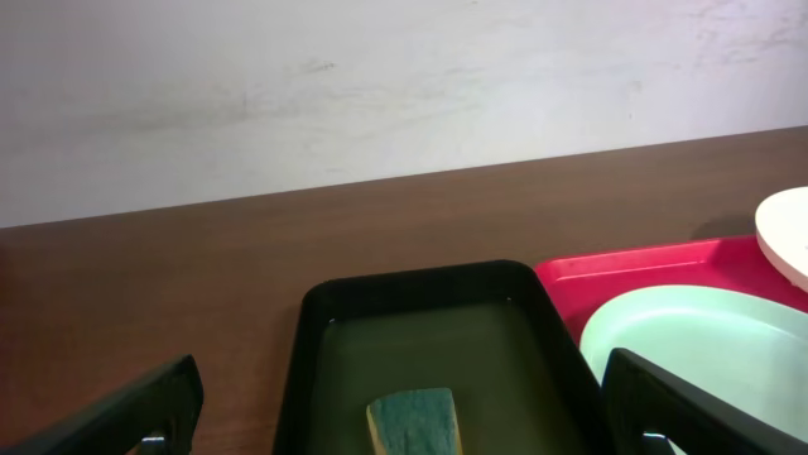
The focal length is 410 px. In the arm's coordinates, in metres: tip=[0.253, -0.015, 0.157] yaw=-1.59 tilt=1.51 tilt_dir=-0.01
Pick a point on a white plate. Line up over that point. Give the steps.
White plate: at (720, 335)
Going straight down, the gripper lands: below the picture
Offset right in the picture ≈ 0.220 m
Offset up in the picture ≈ 0.158 m
Picture right, in the arm's axes = (cos(yaw), sin(yaw)) = (cos(-1.59), sin(-1.59)) = (-0.019, -1.000)
Picture up, in the arm's axes = (-sin(yaw), cos(yaw)) = (1.000, -0.019)
Move = offset right × picture right + offset up × picture up = 0.220 × (-0.019, -1.000) + 0.158 × (1.000, -0.019) = (0.154, -0.223) m
Goal = tip + move = (0.253, -0.015) + (0.154, -0.223) = (0.407, -0.238) m
Distance to move = √(0.154² + (-0.223)²) = 0.271 m
Already lined up (within 0.02 m)? 0.271 ≥ 0.02, so no
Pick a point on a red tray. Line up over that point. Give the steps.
Red tray: at (722, 263)
Going straight down, the gripper lands: below the picture
Offset right in the picture ≈ 0.279 m
Offset up in the picture ≈ 0.246 m
Picture right, in the arm's axes = (cos(yaw), sin(yaw)) = (cos(-1.59), sin(-1.59)) = (-0.019, -1.000)
Picture up, in the arm's axes = (-sin(yaw), cos(yaw)) = (1.000, -0.019)
Move = offset right × picture right + offset up × picture up = 0.279 × (-0.019, -1.000) + 0.246 × (1.000, -0.019) = (0.241, -0.284) m
Goal = tip + move = (0.253, -0.015) + (0.241, -0.284) = (0.494, -0.299) m
Distance to move = √(0.241² + (-0.284)²) = 0.372 m
Already lined up (within 0.02 m)? 0.372 ≥ 0.02, so no
